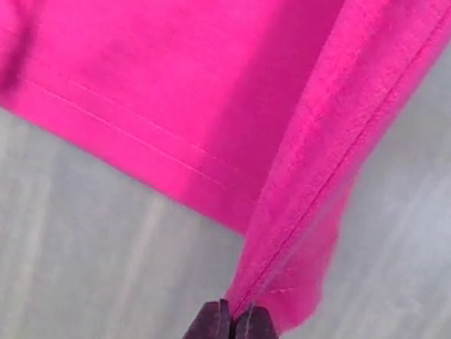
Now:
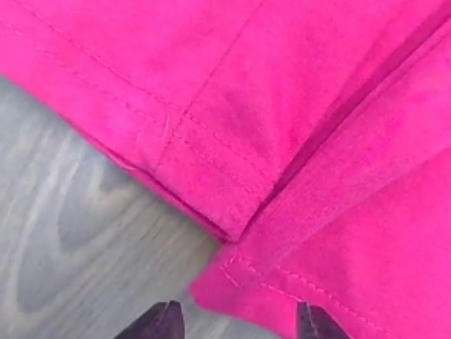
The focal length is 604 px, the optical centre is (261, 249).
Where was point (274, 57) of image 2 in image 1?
out of view
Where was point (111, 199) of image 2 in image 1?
out of view
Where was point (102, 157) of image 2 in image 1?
out of view
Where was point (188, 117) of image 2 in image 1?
out of view
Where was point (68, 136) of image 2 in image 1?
out of view
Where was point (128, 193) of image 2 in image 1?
out of view
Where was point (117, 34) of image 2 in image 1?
out of view
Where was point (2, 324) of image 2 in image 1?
out of view
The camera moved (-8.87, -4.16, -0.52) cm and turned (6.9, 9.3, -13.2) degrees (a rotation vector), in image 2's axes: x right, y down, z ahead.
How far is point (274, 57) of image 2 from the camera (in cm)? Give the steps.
Match in image 1: out of view, so can't triangulate
Estimated depth ≈ 17.0 cm
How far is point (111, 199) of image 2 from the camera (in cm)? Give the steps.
Match in image 1: out of view, so can't triangulate
Estimated depth ≈ 18.5 cm
